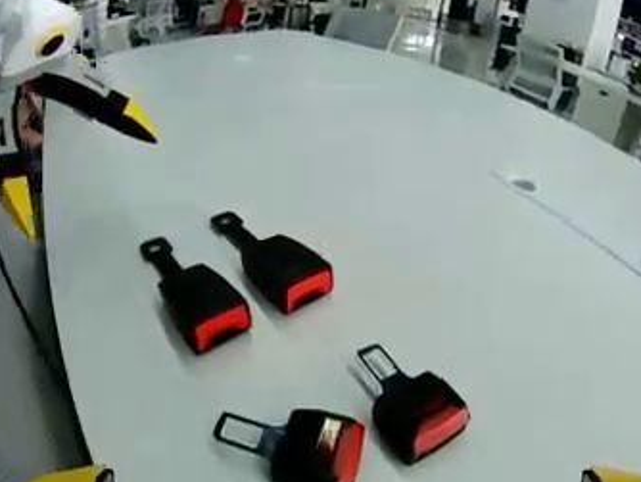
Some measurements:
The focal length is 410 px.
distance camera to the surface at (532, 421) ... 24.7 centimeters
distance camera to the surface at (547, 83) ... 312.4 centimeters
distance camera to the surface at (357, 279) ... 36.0 centimeters
distance camera to the surface at (434, 285) ... 36.4 centimeters
